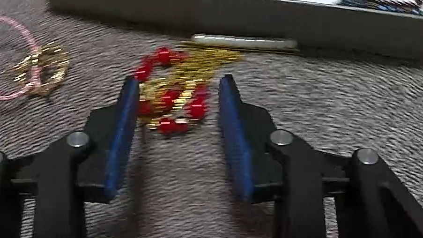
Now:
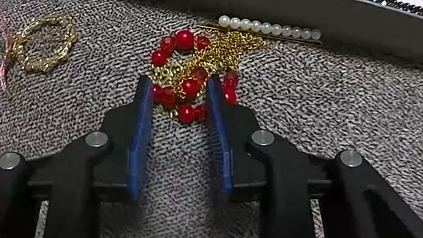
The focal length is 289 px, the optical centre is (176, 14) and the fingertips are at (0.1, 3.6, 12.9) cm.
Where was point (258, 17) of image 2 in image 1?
[235, 32]
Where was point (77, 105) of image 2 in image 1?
[72, 123]
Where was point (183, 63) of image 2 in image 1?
[163, 79]
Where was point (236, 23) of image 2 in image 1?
[211, 40]
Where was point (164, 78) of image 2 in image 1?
[144, 94]
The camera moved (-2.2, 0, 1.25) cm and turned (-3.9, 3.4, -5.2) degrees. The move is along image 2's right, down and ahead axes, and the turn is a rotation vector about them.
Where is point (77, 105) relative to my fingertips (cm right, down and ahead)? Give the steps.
Match in image 1: (72, 123)
Lens distortion: too large to triangulate
Estimated depth ~ 13.5 cm
Right of the camera ~ -5.0 cm
Down from the camera ~ 4.6 cm
Offset = (right, down, depth) - fingertips = (-5.0, 4.6, 13.5) - (0.1, 3.6, 12.9) = (-5.1, 1.0, 0.6) cm
Between the fingers? no
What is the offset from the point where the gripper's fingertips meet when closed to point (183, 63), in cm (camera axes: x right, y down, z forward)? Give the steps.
Match in image 1: (163, 79)
Lens distortion: small
Without the rotation = (163, 79) rotated by (3.9, -3.4, 5.2) degrees = (141, 57)
Parallax in x = 141 - 183 = -42 px
Pixels from centre = 141 - 176 = -35 px
Depth = (focal length * move right - pixels from centre * move ahead) / parallax = (289 * (-2.2) - (-35) * 1.25) / (-42) = (-635.8 - (-43.75)) / (-42) = -592.05 / (-42) = 14.1 cm
Right of the camera = (x - centre x) * depth / focal length = (183 - 176) * 14.1 / 289 = 0.3 cm
Down from the camera = (y - centre y) * depth / focal length = (63 - 14) * 14.1 / 289 = 2.4 cm
Offset = (right, down, depth) - fingertips = (0.3, 2.4, 14.1) - (0.1, 3.6, 12.9) = (0.2, -1.2, 1.2) cm
Between the fingers? maybe
